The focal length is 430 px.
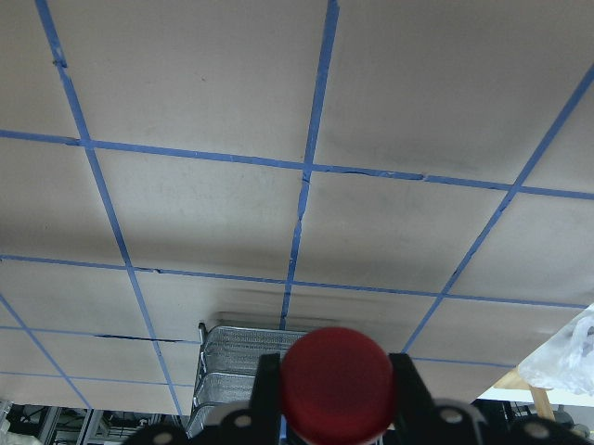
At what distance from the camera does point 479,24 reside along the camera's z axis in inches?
13.96

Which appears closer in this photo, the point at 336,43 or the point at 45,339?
the point at 336,43

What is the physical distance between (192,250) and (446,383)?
26.06 inches

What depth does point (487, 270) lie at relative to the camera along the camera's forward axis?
62.0 cm

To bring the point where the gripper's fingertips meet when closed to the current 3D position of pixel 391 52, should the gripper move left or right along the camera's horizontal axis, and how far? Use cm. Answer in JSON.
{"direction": "right", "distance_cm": 6.7}

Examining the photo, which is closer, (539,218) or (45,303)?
(539,218)

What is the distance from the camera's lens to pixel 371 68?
1.271 feet

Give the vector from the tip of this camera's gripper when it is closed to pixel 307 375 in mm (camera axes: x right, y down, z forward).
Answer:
(-10, -11, -28)

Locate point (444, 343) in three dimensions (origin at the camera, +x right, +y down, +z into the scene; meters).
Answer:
(0.268, 0.222, 0.800)

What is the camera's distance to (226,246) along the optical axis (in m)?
0.596

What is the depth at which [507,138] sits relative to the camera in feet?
1.446

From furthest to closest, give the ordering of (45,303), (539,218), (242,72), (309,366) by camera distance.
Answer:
(45,303)
(539,218)
(242,72)
(309,366)

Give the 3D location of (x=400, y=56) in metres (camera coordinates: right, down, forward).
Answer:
(0.088, -0.148, 0.377)

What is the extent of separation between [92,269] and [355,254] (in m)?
0.396

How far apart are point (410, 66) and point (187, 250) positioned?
38.4 cm

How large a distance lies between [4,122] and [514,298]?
0.719 meters

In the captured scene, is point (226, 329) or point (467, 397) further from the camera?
point (467, 397)

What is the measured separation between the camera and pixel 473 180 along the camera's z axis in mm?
487

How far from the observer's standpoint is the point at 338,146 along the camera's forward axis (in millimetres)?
457

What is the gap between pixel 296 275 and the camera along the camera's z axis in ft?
2.121

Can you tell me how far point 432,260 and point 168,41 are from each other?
432 mm

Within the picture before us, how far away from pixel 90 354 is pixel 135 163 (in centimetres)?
59.1

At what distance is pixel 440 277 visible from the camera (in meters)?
0.636

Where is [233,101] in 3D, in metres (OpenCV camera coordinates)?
(-0.064, -0.119, 0.419)

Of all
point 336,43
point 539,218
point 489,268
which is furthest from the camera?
point 489,268

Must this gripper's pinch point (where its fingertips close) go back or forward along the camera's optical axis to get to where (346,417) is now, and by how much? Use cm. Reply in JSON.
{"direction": "back", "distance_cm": 3.5}

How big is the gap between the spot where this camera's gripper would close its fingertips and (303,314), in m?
0.583
